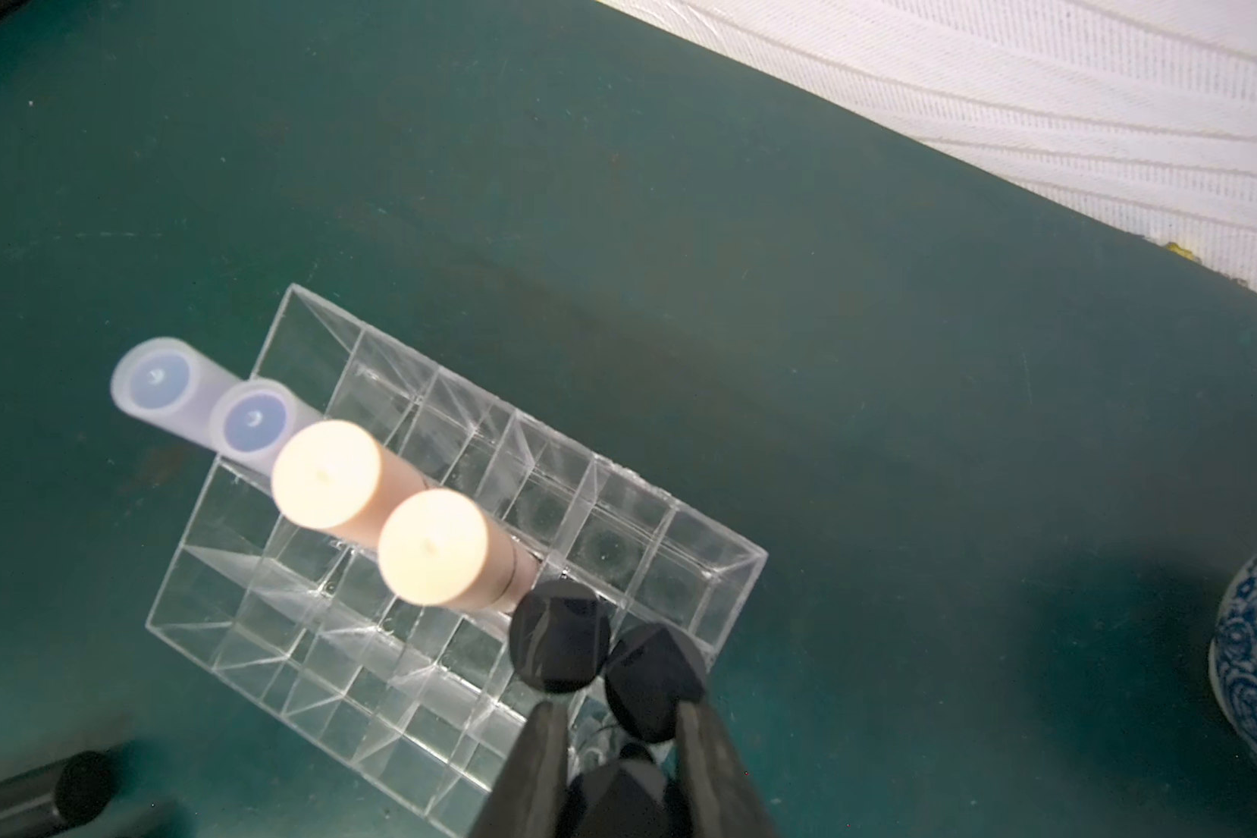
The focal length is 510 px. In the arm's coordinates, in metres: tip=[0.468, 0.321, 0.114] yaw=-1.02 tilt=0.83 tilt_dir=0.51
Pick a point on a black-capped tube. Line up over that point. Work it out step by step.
Black-capped tube: pixel (621, 827)
Going straight down, the gripper lands at: (600, 695)
Gap right in the image ≈ 0.000 m
Gap up in the image ≈ -0.007 m
Image right, in the arm's axes = (cos(yaw), sin(yaw)) = (cos(-1.02), sin(-1.02)) = (0.523, -0.852)
Image up, in the arm's axes = (-sin(yaw), cos(yaw)) = (0.852, 0.523)
Move = gap right × image right + gap up × image up = 0.000 × (0.523, -0.852) + (-0.007) × (0.852, 0.523) = (-0.006, -0.004) m
Goal = tip + move = (0.468, 0.321) + (-0.006, -0.004) = (0.462, 0.317) m
Length of the move = √((-0.006)² + (-0.004)²) = 0.007 m
Lined up before the move (within 0.02 m)? 0.007 < 0.02, so yes
